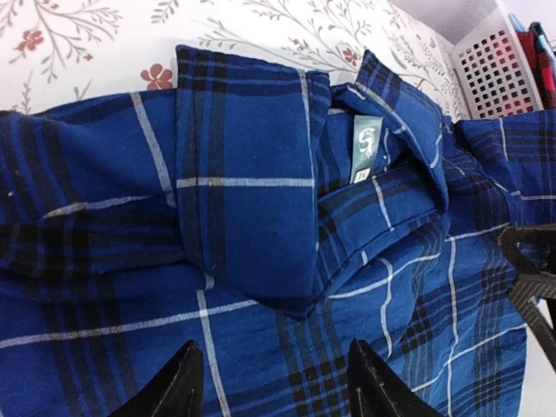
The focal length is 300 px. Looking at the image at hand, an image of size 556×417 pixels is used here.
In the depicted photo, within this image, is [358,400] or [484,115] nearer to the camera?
[358,400]

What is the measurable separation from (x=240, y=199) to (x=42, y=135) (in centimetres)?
7.7

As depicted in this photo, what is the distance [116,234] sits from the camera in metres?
0.096

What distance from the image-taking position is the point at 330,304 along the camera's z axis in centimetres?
14.6

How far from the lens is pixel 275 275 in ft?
0.344

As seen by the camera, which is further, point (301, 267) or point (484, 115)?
point (484, 115)

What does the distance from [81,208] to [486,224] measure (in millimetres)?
281

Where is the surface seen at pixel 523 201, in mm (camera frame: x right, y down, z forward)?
(225, -3, 203)

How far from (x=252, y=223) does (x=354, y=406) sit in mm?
73

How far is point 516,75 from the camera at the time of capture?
0.231m

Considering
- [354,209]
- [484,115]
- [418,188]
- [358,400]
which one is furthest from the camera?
[484,115]

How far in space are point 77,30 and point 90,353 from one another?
0.147 metres

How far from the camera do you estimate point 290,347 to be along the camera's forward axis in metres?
0.137

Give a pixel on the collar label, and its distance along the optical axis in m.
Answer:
(367, 148), 0.150 m

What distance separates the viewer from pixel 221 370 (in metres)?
0.121

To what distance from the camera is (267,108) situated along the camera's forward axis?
11.5 centimetres

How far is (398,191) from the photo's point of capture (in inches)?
6.71

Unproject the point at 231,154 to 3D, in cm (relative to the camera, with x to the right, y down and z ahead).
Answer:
(-1.6, -1.8, 10.5)
